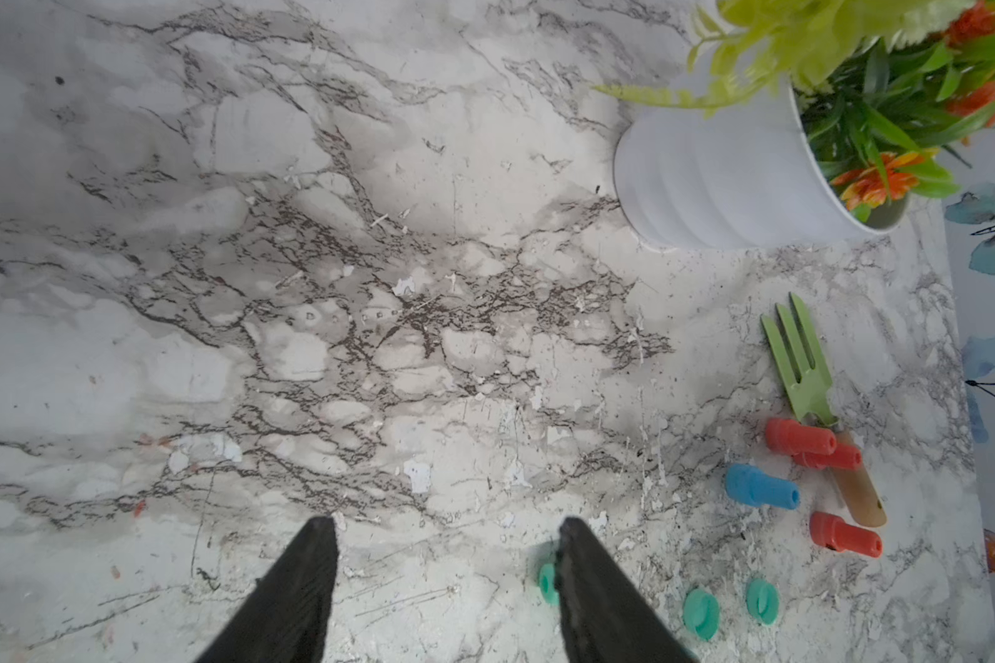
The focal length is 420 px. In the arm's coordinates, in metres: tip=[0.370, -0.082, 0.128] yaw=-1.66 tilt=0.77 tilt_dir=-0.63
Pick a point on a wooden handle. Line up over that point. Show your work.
Wooden handle: at (854, 482)
Going straight down, the gripper lands at: (332, 452)
Gap right in the picture: about 0.430 m
Gap up in the picture: about -0.052 m
Picture right, in the arm's axes = (cos(yaw), sin(yaw)) = (cos(-1.66), sin(-1.66)) = (-0.089, -0.996)
Picture up, in the arm's axes = (-sin(yaw), cos(yaw)) = (0.996, -0.089)
Move = gap right * picture right + gap up * picture up = 0.430 * (-0.089, -0.996) + (-0.052) * (0.996, -0.089) = (-0.090, -0.424) m
New position = tip + move = (0.370, -0.082) + (-0.090, -0.424) = (0.280, -0.506) m
Distance to move = sqrt((-0.090)^2 + (-0.424)^2) = 0.433 m
Lined up to begin with (within 0.02 m)? 0.433 >= 0.02, so no
